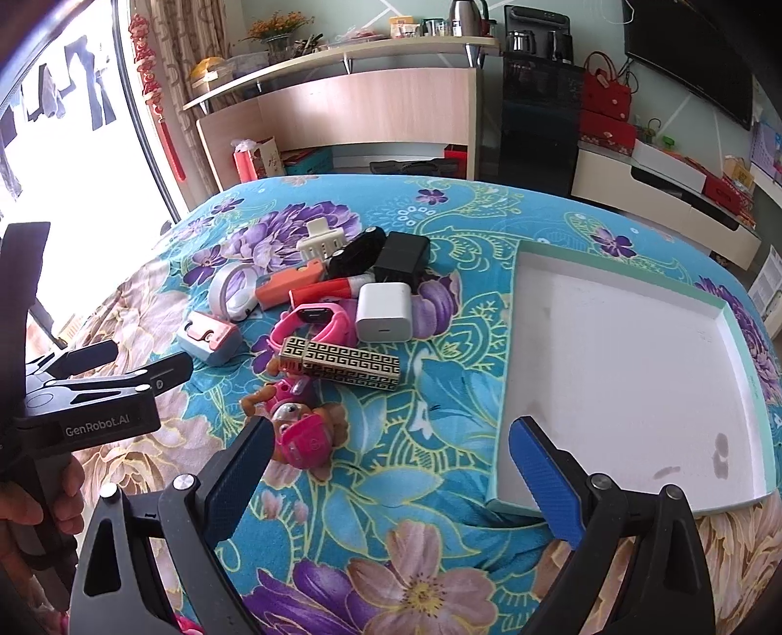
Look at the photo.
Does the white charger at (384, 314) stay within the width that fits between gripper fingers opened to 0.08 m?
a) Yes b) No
a) Yes

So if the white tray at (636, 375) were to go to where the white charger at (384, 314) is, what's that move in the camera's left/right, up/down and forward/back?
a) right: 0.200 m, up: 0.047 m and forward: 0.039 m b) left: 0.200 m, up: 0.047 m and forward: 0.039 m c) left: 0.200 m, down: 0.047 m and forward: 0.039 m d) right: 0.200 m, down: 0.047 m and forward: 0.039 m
b) left: 0.200 m, up: 0.047 m and forward: 0.039 m

